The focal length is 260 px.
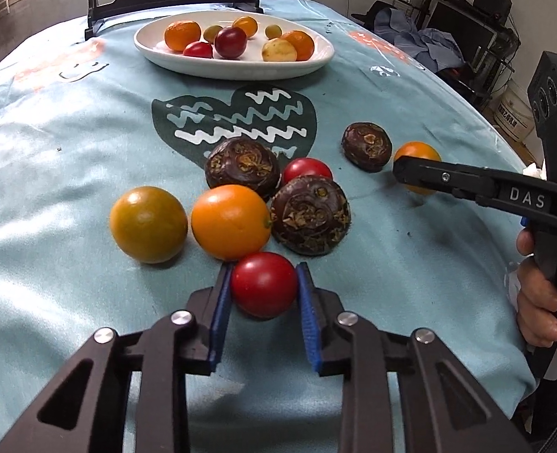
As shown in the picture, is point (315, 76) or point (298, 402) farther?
point (315, 76)

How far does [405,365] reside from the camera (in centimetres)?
6.7

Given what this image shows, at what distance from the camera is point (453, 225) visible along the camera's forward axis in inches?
7.17

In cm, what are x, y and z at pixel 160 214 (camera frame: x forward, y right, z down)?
(11.0, -5.4, -0.5)

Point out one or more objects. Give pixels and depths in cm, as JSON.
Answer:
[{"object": "orange fruit", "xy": [230, 221], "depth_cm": 11.6}, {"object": "greenish-orange fruit", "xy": [148, 224], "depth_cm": 10.7}, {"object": "white oval plate", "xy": [230, 62], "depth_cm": 18.9}, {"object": "red tomato", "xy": [263, 283], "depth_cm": 10.5}]

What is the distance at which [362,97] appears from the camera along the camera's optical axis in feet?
0.868

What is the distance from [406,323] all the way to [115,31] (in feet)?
1.780

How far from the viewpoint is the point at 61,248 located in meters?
0.114

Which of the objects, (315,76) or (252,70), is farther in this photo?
(315,76)

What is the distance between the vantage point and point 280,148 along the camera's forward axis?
0.629 feet

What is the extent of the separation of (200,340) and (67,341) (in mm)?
82

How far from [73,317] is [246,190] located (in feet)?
0.375

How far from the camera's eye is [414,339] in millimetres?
69

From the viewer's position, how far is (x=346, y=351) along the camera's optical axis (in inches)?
2.86

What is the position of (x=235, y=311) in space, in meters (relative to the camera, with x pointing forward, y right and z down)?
(0.123, -0.021, 0.042)

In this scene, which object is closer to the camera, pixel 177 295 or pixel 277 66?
pixel 177 295

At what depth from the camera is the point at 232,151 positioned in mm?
146

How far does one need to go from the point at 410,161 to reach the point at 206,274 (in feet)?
0.465
